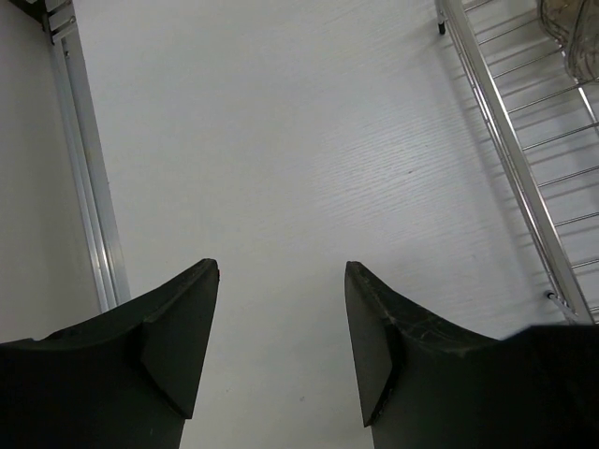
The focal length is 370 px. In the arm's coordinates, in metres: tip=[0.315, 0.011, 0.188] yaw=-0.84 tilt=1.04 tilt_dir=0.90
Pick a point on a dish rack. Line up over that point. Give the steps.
Dish rack: at (520, 83)
Spot straight below the gripper: (344, 274)
Gap right in the picture ≈ 0.147 m
Gap up in the picture ≈ 0.153 m
Picture right, in the arm's axes = (cos(yaw), sin(yaw)) = (cos(-0.84), sin(-0.84)) = (0.667, -0.745)
Picture up, in the arm's axes = (-sin(yaw), cos(yaw)) = (0.745, 0.667)
Move = gap right * picture right + gap up * picture up = 0.147 * (0.667, -0.745) + 0.153 * (0.745, 0.667) = (0.212, -0.007) m
Target = tip + move = (0.315, 0.011) + (0.212, -0.007) = (0.527, 0.004) m
Distance to move = sqrt(0.212^2 + (-0.007)^2) = 0.212 m
Lined up before moving (within 0.02 m)? 0.212 >= 0.02, so no
